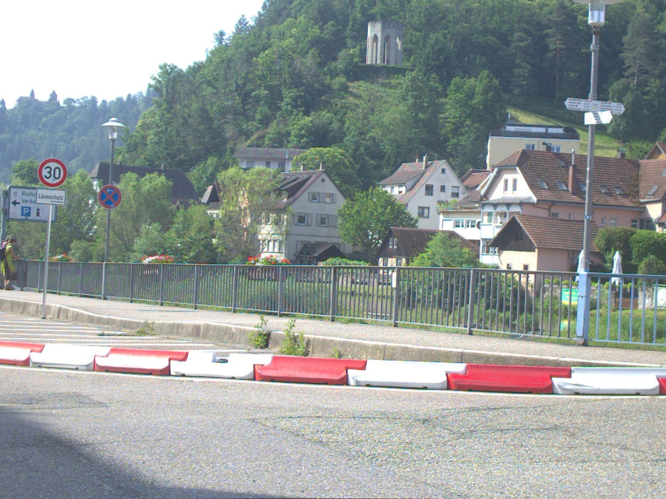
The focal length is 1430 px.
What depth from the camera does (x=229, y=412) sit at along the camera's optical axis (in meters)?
11.6

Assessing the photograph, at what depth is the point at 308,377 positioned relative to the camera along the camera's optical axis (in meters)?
14.3

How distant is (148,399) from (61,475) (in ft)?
13.5

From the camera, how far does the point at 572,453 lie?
9.60 m

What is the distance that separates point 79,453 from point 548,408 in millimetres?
4681

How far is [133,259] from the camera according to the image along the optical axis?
3335 cm

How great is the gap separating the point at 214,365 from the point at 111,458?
19.0ft

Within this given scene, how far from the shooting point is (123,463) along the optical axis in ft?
28.9

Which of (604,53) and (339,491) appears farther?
(604,53)

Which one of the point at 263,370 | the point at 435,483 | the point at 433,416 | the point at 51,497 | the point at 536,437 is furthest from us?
the point at 263,370

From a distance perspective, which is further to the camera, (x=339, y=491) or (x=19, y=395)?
(x=19, y=395)

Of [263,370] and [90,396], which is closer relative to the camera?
[90,396]

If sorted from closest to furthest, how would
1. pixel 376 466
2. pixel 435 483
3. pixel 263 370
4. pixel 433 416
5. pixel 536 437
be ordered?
pixel 435 483 < pixel 376 466 < pixel 536 437 < pixel 433 416 < pixel 263 370

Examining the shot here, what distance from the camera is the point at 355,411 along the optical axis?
11.9 metres

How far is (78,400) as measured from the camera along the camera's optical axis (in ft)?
41.0

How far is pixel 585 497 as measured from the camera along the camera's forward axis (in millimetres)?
7826

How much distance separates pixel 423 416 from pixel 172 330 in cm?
1169

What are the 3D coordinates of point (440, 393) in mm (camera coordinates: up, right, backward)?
(-1362, 1022, -13571)

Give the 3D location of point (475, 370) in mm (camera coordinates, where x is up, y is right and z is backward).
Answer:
(-1170, 1386, -13924)

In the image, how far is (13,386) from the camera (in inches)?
532

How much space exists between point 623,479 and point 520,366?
6.81 meters

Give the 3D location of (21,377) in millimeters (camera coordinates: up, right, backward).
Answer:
(-1305, -3200, -14576)

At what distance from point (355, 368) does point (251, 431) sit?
13.2 ft
